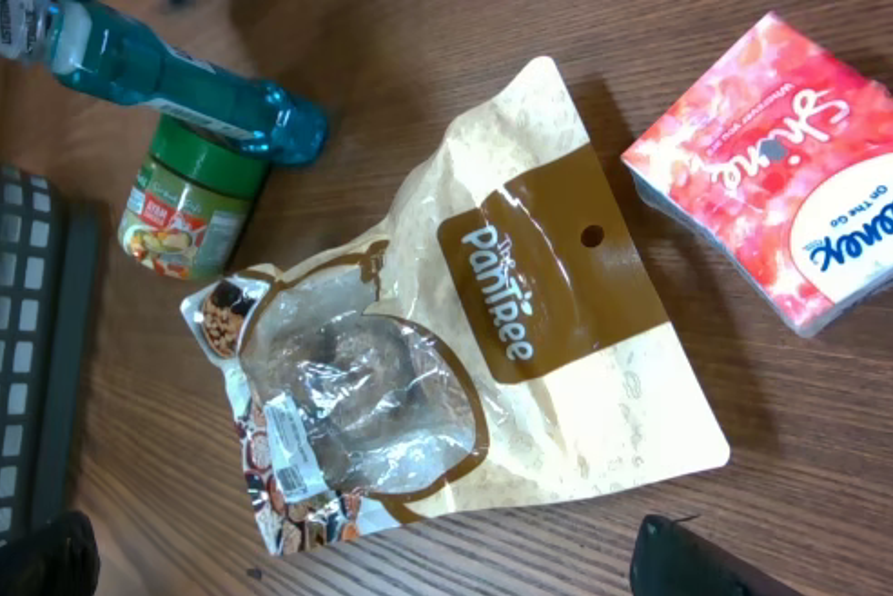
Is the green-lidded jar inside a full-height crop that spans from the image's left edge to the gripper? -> yes
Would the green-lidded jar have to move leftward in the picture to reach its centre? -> no
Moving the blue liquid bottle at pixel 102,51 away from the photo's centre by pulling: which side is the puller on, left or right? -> left
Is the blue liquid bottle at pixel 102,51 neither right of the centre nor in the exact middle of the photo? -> yes
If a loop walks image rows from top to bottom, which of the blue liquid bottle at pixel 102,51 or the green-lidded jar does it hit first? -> the blue liquid bottle
